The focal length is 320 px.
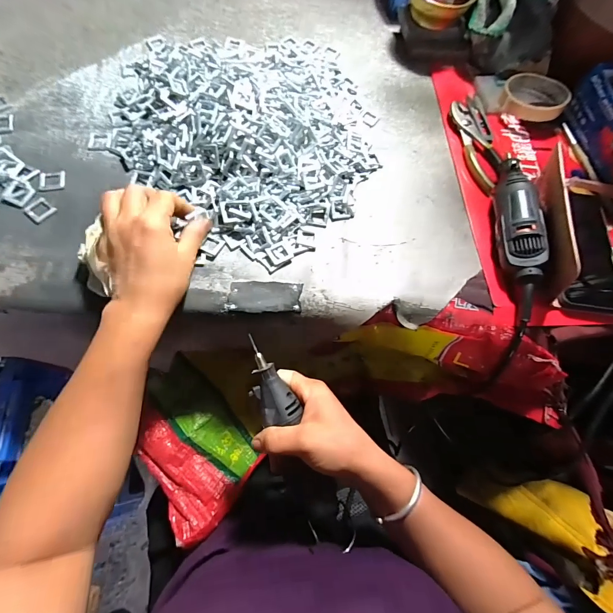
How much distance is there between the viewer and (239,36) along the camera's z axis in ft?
1.65

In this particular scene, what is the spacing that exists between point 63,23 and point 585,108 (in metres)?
0.77

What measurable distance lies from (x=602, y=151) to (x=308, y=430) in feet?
1.78

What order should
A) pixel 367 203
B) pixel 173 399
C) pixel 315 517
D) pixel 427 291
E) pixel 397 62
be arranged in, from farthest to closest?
pixel 397 62, pixel 173 399, pixel 367 203, pixel 427 291, pixel 315 517

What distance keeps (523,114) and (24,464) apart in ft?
2.35

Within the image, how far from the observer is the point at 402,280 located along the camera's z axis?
1.215ft

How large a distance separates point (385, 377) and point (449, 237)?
0.26 meters

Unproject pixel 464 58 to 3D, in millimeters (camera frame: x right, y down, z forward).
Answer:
(252, -398, 520)

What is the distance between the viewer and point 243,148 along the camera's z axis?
1.211 feet

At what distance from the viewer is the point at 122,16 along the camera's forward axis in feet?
1.63

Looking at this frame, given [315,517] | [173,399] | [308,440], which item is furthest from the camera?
[173,399]

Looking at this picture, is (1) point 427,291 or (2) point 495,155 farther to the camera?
(2) point 495,155

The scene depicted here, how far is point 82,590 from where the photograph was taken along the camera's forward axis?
0.824 ft

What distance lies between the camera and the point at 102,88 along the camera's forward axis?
0.44 meters

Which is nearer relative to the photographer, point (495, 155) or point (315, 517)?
point (315, 517)

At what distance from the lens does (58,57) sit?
0.46 m

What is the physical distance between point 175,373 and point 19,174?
29.7 centimetres

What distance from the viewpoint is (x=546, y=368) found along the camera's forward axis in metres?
0.36

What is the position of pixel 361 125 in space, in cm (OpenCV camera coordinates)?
(7.7, -25.2, 45.4)

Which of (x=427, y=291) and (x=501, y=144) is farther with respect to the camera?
(x=501, y=144)

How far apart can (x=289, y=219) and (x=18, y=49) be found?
465 mm

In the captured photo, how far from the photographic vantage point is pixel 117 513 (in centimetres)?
94.4

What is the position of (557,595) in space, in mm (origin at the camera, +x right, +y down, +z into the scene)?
(378, 435, 489)
